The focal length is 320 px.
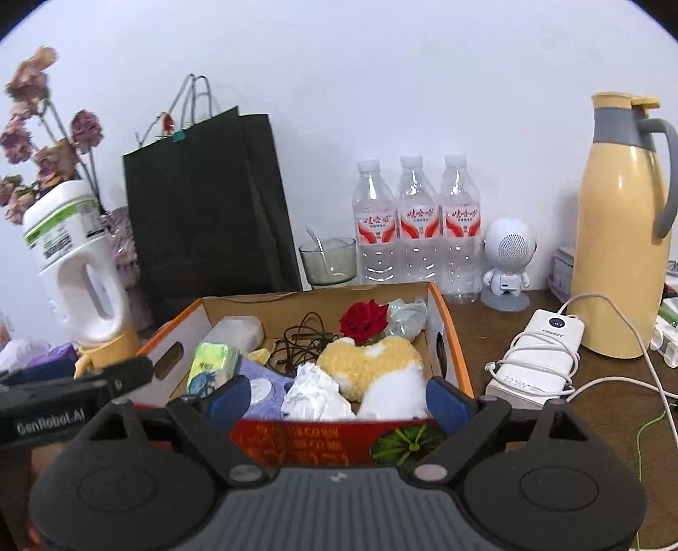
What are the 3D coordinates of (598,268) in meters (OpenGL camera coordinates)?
(0.296, 0.042, -0.268)

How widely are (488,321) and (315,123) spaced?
1.285 feet

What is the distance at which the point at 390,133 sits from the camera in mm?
419

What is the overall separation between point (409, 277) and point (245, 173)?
0.27 m

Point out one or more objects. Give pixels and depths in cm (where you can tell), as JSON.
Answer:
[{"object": "counter", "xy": [498, 326], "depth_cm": 39.3}, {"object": "small white robot-shaped speaker", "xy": [509, 259], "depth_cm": 40.2}, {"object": "spoon", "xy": [319, 243]}, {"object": "crumpled white tissue", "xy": [316, 396], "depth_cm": 24.3}, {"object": "yellow-and-white plush toy", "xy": [377, 373], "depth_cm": 26.6}, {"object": "crinkled pale-green plastic wrap", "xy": [405, 314], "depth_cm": 34.5}]

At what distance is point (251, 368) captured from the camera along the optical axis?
342 millimetres

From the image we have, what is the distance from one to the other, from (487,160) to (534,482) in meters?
0.48

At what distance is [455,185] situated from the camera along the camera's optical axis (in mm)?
401

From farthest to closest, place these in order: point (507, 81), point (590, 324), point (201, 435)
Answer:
point (507, 81)
point (590, 324)
point (201, 435)

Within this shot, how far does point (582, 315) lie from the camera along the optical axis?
0.991 feet

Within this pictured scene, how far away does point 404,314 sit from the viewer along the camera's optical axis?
13.57 inches

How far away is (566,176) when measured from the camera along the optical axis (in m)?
0.39

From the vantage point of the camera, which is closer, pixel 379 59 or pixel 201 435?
pixel 201 435

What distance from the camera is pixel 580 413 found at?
0.22 m

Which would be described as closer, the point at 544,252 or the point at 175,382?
the point at 175,382

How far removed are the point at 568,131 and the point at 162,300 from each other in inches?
29.10

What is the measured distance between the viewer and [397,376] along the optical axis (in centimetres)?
25.5

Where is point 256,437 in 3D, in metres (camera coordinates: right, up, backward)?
(-0.061, -0.096, -0.210)
